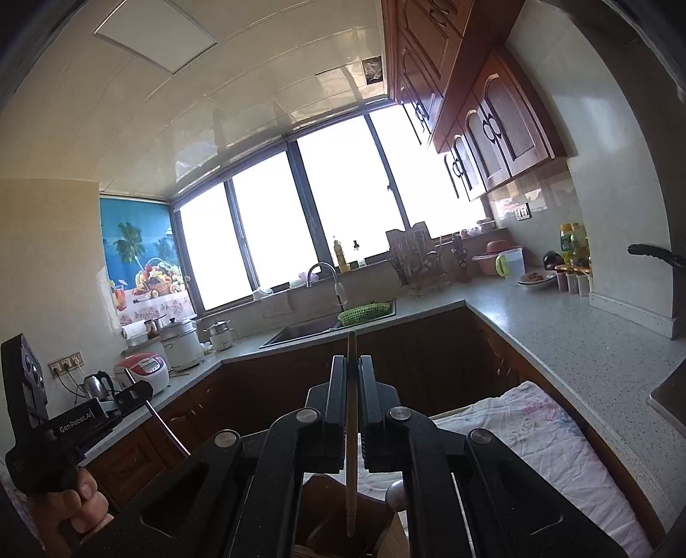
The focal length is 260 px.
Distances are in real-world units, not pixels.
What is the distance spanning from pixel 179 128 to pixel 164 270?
1.24 meters

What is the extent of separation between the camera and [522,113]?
0.54m

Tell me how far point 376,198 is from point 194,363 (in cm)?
171.4

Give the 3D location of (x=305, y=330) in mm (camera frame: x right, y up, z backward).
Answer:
(-295, -242, -1774)

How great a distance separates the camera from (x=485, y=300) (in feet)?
3.39

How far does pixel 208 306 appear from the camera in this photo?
7.419ft

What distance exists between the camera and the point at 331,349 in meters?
1.32

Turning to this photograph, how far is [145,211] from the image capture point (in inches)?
68.64

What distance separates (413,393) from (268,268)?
4.912 ft

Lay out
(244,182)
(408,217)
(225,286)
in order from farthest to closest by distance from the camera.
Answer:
(225,286)
(244,182)
(408,217)

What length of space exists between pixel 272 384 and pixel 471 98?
5.752 feet

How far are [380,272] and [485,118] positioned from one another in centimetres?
116.7

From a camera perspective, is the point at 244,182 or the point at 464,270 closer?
the point at 464,270

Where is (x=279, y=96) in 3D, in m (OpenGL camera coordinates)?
(-0.447, 1.277, -1.313)

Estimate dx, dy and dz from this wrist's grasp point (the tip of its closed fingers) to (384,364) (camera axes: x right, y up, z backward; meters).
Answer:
(0.178, -0.310, -1.155)

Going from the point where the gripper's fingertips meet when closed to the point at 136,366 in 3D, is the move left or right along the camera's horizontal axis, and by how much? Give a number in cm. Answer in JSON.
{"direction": "left", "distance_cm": 103.1}

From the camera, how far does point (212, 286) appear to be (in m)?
2.22

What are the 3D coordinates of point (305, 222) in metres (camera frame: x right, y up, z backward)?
(-0.333, 0.567, -2.001)

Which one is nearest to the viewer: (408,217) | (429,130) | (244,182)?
(429,130)

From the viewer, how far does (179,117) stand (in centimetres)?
107.2

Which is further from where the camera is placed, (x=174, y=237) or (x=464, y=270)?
(x=174, y=237)

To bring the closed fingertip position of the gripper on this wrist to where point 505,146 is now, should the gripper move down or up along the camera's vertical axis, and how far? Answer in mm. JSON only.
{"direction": "up", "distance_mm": 587}

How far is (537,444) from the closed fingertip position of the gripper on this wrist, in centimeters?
42.9

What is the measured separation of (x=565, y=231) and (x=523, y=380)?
0.69 m

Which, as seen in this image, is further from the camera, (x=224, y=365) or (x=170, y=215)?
(x=170, y=215)

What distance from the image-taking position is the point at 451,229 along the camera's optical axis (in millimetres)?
1789

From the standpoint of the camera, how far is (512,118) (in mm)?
609
